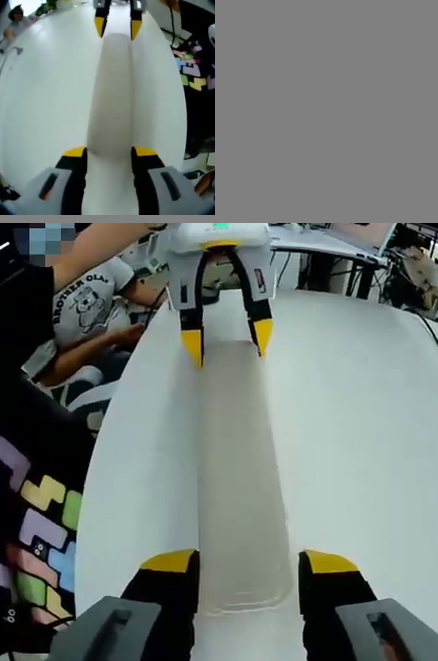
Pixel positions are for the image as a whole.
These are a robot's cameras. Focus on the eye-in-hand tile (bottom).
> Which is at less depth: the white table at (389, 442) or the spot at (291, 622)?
the spot at (291, 622)
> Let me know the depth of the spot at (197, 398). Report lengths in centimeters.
22.4 cm
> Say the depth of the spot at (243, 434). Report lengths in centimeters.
18.1 cm
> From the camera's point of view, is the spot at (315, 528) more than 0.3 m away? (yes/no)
no
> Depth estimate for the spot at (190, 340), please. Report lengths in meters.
0.212 m
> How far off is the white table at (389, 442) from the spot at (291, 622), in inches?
7.3 in
